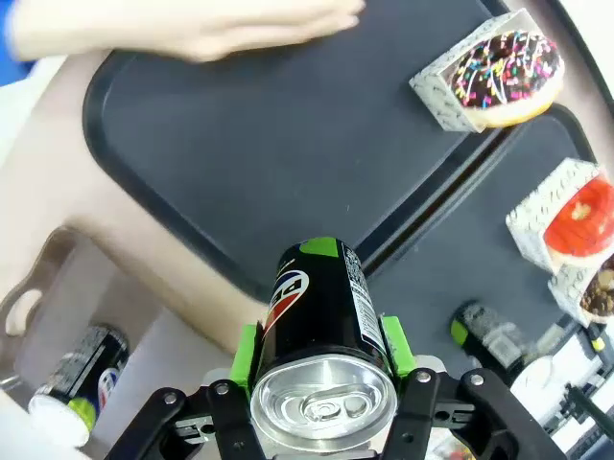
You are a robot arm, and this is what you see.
From the lens, pixel [320, 65] is about 23.8 cm away.
Comparing pixel [167, 144] and pixel [563, 429], the smaller distance from the camera belongs to pixel [167, 144].
From where the picture was taken, pixel [569, 24] is about 22.3 cm away.
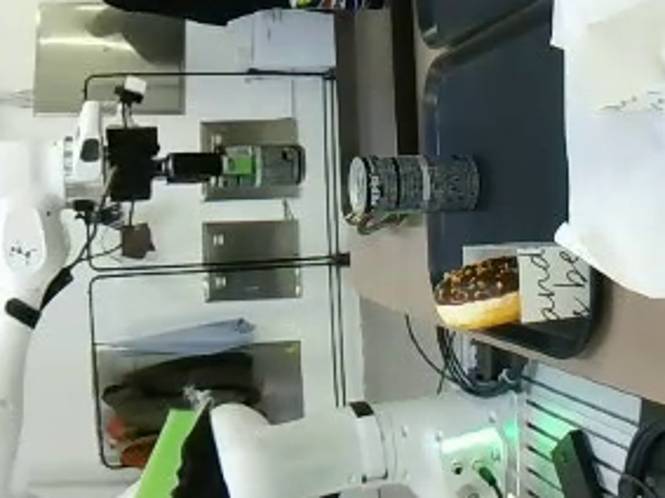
From the lens, pixel [193, 102] is about 463.5 cm away.
Comparing pixel [487, 442] and pixel [402, 207], the smaller distance from the camera belongs to pixel [402, 207].
From where the picture was taken, pixel [269, 290] is about 482.5 cm away.
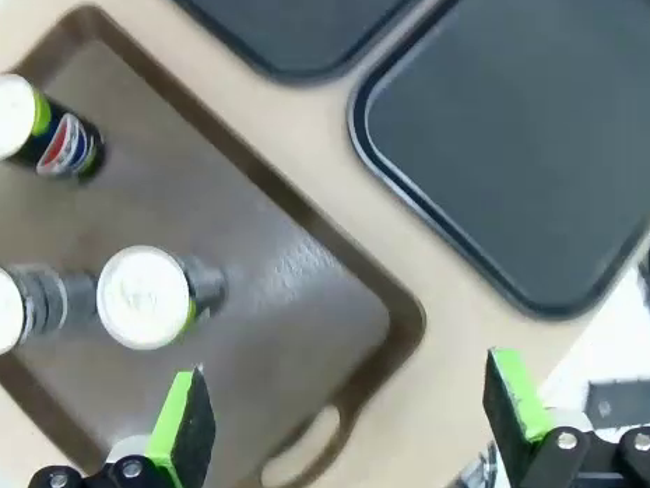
From the lens, pixel [113, 438] is about 37.1 cm away.
Comparing pixel [626, 372] and pixel [629, 77], the smaller distance from the camera belongs to pixel [629, 77].
From where the picture was taken, pixel [164, 56] is about 37.6 cm away.
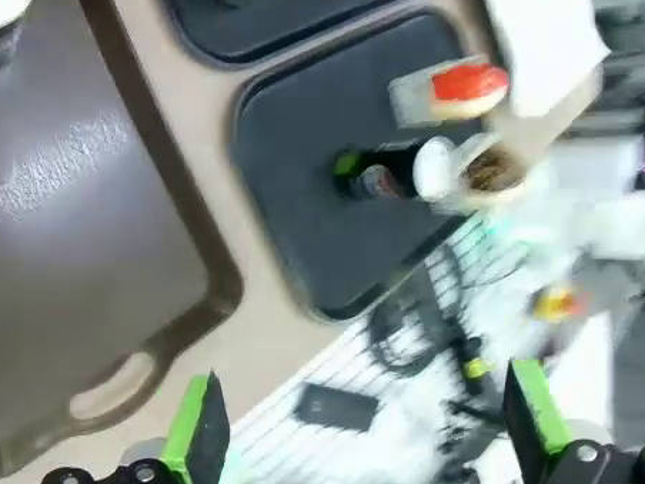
From the lens, pixel [368, 80] is about 52.6 cm away.
Comparing pixel [298, 206] and pixel [484, 267], the smaller distance from the camera belongs to pixel [298, 206].
From where the picture was taken, pixel [184, 33] is about 39.9 cm away.
